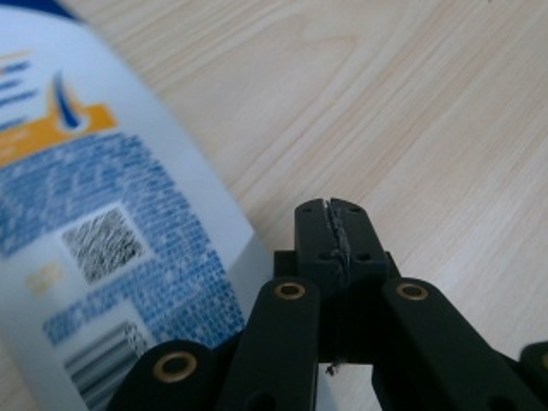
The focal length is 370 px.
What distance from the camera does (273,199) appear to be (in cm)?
12.9

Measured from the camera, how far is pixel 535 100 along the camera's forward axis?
160mm

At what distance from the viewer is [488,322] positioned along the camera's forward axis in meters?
0.13

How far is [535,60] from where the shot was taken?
167 millimetres

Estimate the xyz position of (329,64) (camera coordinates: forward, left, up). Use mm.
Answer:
(149, -23, 57)

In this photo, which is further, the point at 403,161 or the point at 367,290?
the point at 403,161

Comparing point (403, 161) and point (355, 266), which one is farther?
point (403, 161)

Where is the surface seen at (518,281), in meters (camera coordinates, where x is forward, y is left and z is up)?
(0.133, -0.091, -0.029)

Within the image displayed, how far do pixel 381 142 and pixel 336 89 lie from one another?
0.090 feet

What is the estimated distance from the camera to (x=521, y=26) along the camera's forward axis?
0.17m

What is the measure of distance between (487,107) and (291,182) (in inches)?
3.74

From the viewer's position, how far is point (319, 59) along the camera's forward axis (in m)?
0.15

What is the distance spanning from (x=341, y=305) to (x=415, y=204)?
72mm

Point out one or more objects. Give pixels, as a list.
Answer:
- bottle [77, 214]

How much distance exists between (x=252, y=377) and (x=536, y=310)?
0.422 ft

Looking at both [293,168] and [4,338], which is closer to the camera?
[4,338]

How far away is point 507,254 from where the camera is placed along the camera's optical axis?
136 millimetres

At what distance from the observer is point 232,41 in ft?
0.48
